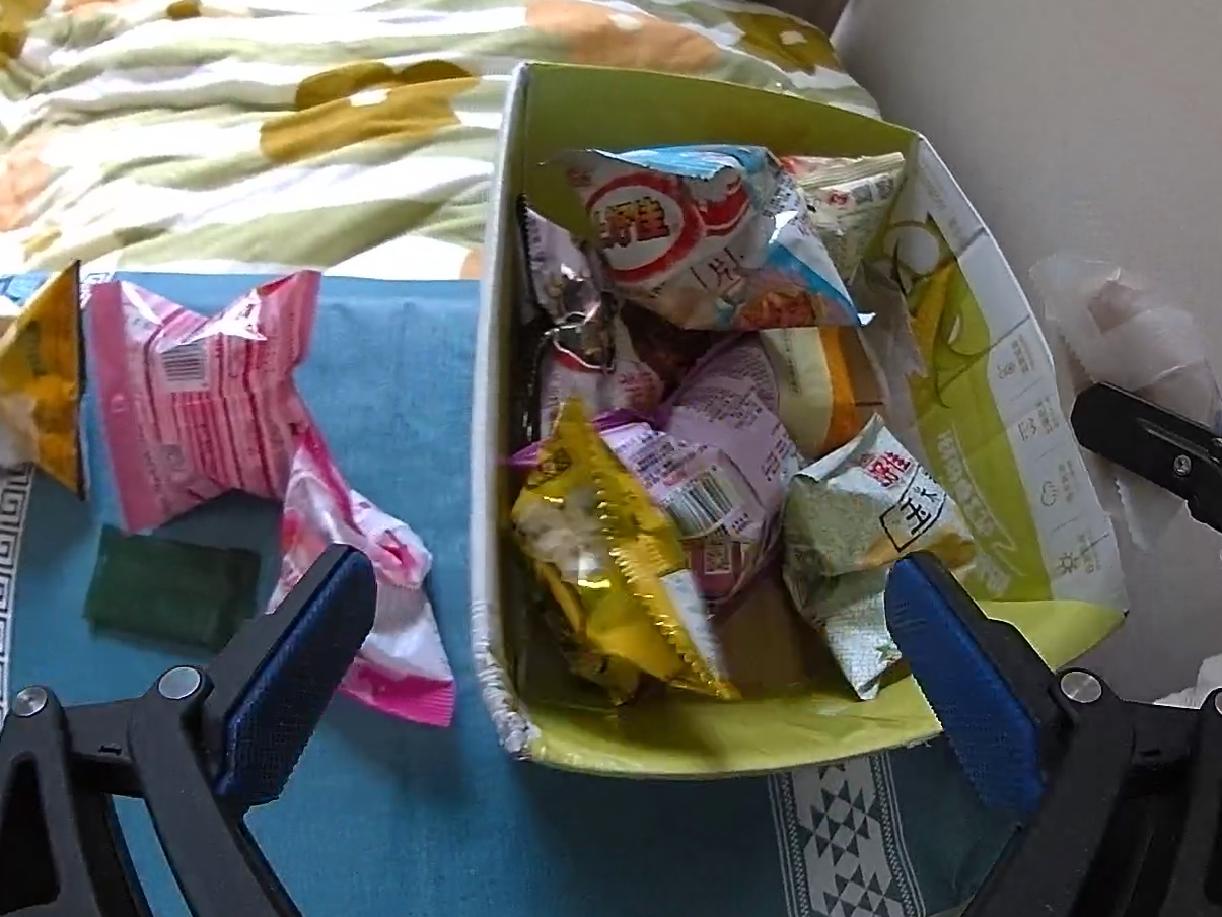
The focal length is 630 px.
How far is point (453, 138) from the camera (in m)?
0.616
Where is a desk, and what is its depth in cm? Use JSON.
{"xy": [452, 853], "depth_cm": 18.6}
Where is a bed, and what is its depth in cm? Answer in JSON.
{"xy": [229, 102], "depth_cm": 60.9}
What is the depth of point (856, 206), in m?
0.278
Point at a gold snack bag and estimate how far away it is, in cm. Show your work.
Location: (604, 577)
Opposite edges: (549, 595), (679, 537)
Span in the image = sqrt((679 - 549)**2 + (595 - 537)**2) = 142 px
True span ~ 3.7 cm
Depth = focal length * true span / span in the image = 630 * 3.7 / 142 = 16.4 cm
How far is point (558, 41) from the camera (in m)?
0.745
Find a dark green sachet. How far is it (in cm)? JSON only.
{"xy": [168, 594], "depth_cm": 20.7}
